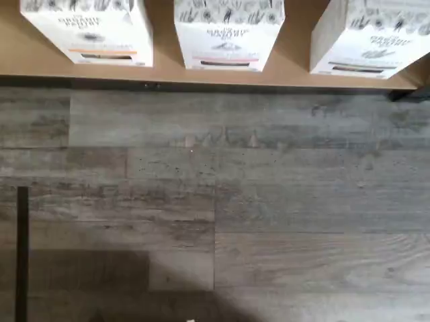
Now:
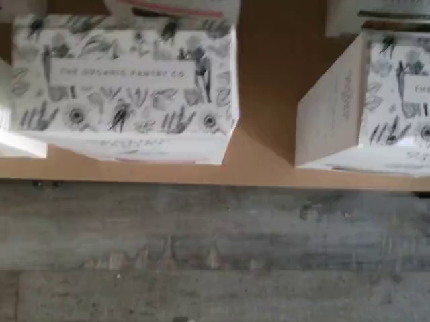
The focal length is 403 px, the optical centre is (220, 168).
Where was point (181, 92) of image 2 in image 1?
[258, 3]
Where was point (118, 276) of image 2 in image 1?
[191, 151]
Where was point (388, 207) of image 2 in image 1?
[371, 108]
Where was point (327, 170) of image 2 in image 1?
[331, 74]
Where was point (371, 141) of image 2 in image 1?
[351, 27]
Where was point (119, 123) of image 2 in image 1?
[227, 18]
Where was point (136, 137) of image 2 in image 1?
[234, 26]
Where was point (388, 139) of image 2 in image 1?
[359, 26]
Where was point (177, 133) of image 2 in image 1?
[256, 24]
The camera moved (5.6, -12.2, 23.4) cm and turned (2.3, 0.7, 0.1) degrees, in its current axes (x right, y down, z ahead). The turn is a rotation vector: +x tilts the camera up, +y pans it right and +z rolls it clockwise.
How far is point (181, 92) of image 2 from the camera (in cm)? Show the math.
Same point in image 1: (258, 3)
Lens distortion: small
Corrected for the turn = (258, 3) rotated by (-2.3, -0.7, -0.1) degrees = (252, 22)
Shift in x = 252 - 181 = 71 px
Pixels from centre = 252 - 220 = 32 px
Depth = (focal length * move right - pixels from centre * move ahead) / shift = (403 * 5.6 - 32 * 23.4) / 71 = (2256.8 - 748.8) / 71 = 1508 / 71 = 21.2 cm
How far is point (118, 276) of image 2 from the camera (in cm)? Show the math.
Same point in image 1: (191, 151)
Lens distortion: small
Corrected for the turn = (191, 151) rotated by (-2.3, -0.7, -0.1) degrees = (186, 167)
Shift in y = 167 - 276 = -109 px
Pixels from centre = 167 - 168 = -1 px
Depth = (focal length * move down - pixels from centre * move ahead) / shift = (403 * (-12.2) - (-1) * 23.4) / (-109) = (-4916.6 - (-23.4)) / (-109) = -4893.2 / (-109) = 44.9 cm
